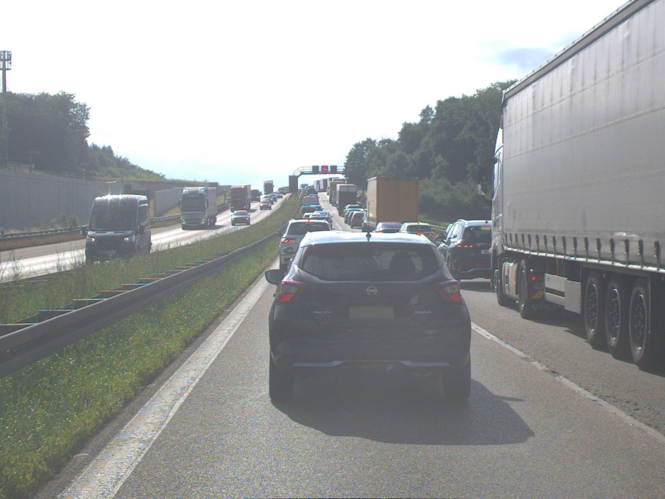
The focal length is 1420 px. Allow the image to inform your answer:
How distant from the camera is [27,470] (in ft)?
26.4

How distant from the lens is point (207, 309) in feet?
68.9

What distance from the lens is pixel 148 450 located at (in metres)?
9.64

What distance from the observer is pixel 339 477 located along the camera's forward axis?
8.71 m

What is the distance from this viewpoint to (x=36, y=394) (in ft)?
34.3

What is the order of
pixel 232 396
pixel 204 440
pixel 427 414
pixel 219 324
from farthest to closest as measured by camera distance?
1. pixel 219 324
2. pixel 232 396
3. pixel 427 414
4. pixel 204 440

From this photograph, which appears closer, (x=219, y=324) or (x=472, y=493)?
(x=472, y=493)

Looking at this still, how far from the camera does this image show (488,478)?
8645 mm

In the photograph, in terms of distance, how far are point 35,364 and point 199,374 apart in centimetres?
405

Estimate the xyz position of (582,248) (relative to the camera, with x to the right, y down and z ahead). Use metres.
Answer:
(3.34, -0.02, 18.99)

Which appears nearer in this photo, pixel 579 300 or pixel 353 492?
pixel 353 492

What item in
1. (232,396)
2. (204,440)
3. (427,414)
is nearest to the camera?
(204,440)

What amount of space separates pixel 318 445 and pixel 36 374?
244 cm

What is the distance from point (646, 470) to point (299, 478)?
2.19m

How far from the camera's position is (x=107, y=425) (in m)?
10.6

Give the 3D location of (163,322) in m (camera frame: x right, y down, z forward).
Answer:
(-2.07, 0.89, 17.43)

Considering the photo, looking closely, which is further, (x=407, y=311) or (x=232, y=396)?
(x=232, y=396)

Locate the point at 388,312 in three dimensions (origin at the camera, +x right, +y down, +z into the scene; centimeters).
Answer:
(46, 52, 1169)

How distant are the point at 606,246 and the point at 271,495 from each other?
9862 millimetres

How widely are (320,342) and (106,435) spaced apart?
212cm

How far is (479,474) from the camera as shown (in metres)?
8.85

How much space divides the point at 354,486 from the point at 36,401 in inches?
113

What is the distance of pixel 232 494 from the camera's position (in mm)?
8093
